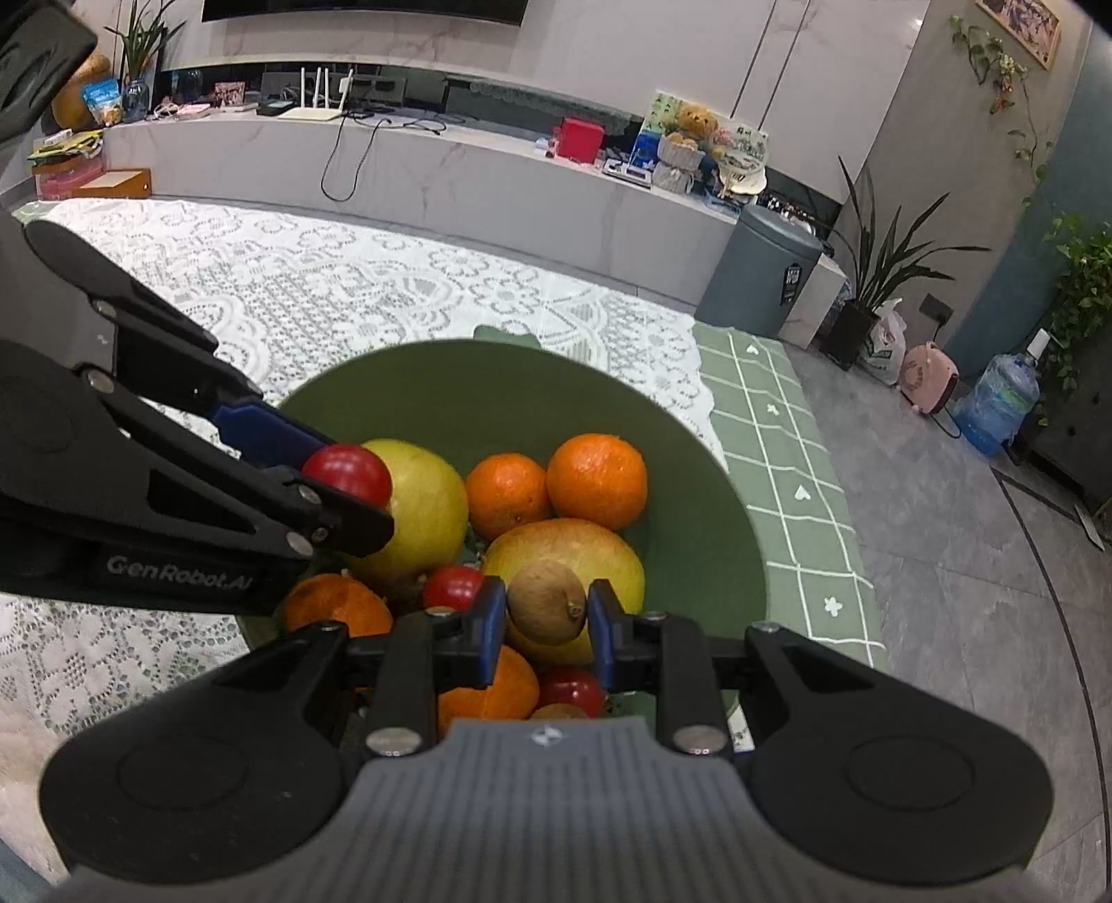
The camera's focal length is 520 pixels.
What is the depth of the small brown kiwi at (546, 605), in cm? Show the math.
Actual span ~ 2.4 cm
Edges: (546, 559), (546, 644)
Apparent span = 644 - 559 = 85 px
Distance from the camera = focal length * actual span / apparent span = 520 * 2.4 / 85 = 14.7 cm
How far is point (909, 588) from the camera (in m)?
0.93
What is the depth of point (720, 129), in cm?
132.5
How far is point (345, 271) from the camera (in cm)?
41.6
